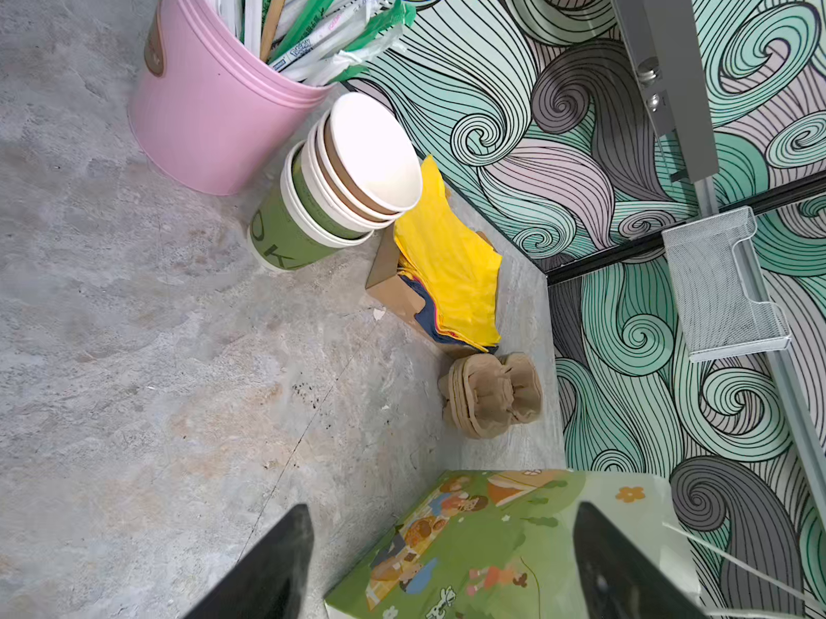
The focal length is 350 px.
Prompt: What translation, sideways and vertical only, points the jaws at the pink cup?
Response: Move the gripper 16.5 cm to the left and 9.9 cm up.

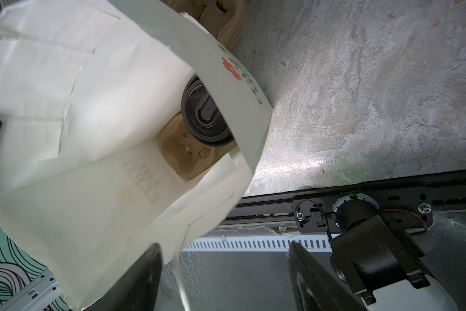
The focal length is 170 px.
Prompt: What translation, sideways and vertical only, points the jaws at the paper bag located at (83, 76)?
Response: Move the gripper 10.7 cm to the left and 7.8 cm up.

